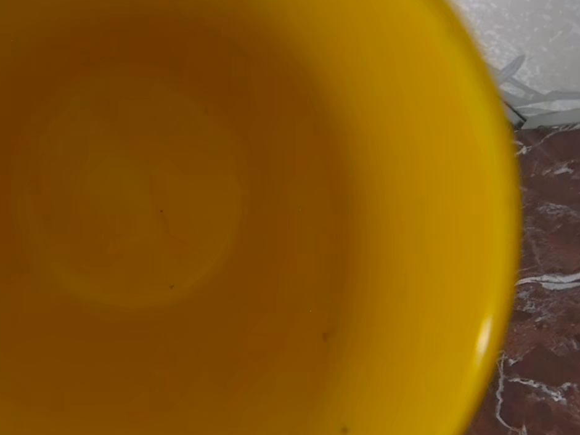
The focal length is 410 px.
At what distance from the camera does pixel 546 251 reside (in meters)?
0.53

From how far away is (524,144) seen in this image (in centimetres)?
68.1

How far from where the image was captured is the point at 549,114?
0.69 meters

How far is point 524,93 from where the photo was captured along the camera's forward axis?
0.70 m

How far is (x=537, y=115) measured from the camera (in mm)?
717

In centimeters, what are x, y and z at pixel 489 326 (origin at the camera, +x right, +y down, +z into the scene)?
(2.5, 1.3, 6.0)

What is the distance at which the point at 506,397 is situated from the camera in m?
0.45

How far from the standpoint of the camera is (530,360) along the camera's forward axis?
18.19 inches

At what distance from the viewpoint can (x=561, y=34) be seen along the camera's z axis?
0.58 m

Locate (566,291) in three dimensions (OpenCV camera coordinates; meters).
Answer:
(0.265, 0.073, 0.484)

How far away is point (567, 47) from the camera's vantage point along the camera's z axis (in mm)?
589
